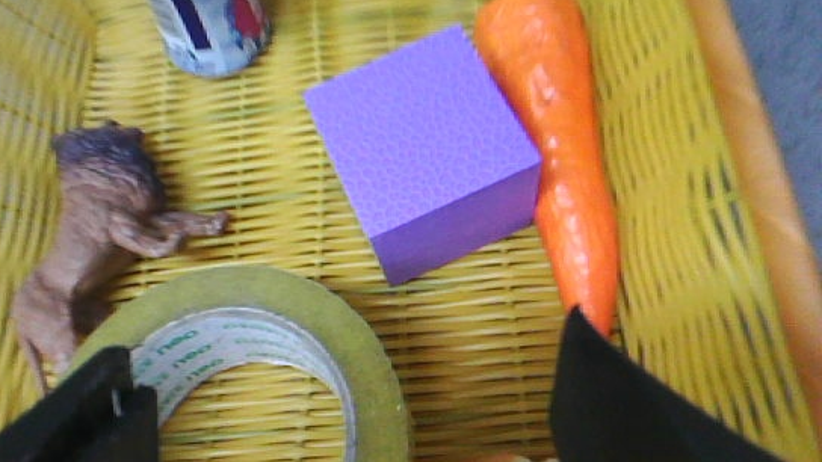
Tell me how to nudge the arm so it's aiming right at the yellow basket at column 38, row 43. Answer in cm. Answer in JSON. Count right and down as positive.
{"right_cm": -13.1, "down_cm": -1.8}
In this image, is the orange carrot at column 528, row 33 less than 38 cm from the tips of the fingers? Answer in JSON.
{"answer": true}
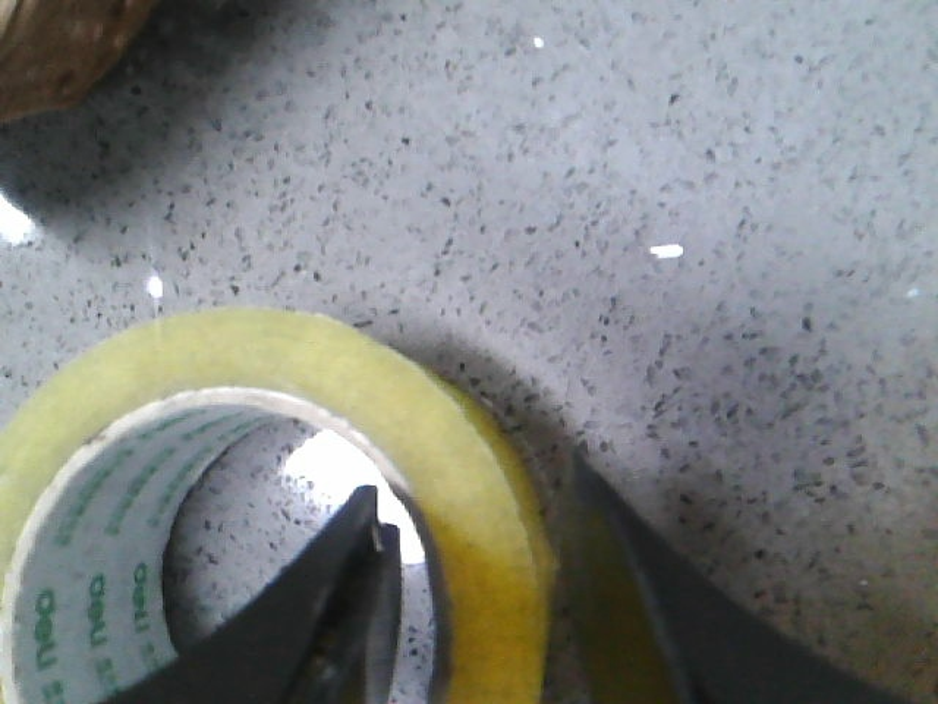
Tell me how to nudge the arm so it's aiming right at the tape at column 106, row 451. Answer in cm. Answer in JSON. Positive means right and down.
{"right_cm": -6.8, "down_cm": -0.5}
